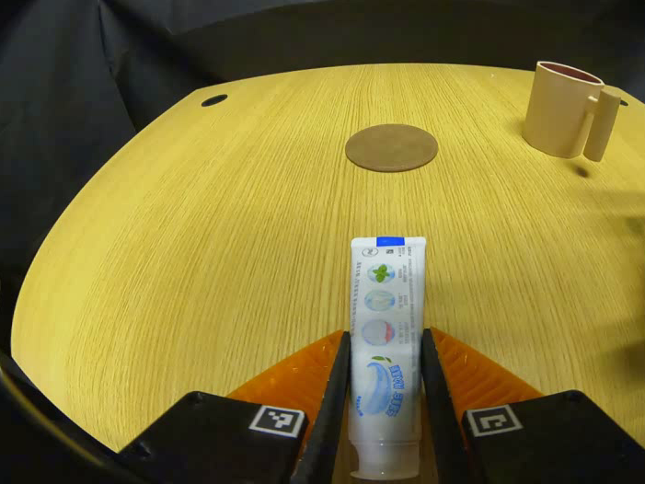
<question>Report the depth value at point (307,368).</question>
<answer>Along the camera's viewing axis, point (307,368) is 11cm out.</answer>
<question>Find the difference in distance from the camera, the wooden desktop at pixel (210,248) versus the white toothpaste tube at pixel (386,340).</question>
<answer>The depth gap between the white toothpaste tube at pixel (386,340) and the farther wooden desktop at pixel (210,248) is 8cm.</answer>
<question>Who is nearer to the camera, the round brown coaster at pixel (391,147) or point (255,349)?</question>
<answer>The round brown coaster at pixel (391,147) and point (255,349) differ in depth, and the closer of them is point (255,349).</answer>
<question>Based on this photo, what's the distance between the white toothpaste tube at pixel (386,340) and the wooden desktop at pixel (210,248)?</question>
<answer>The actual distance between the white toothpaste tube at pixel (386,340) and the wooden desktop at pixel (210,248) is close to 14cm.</answer>
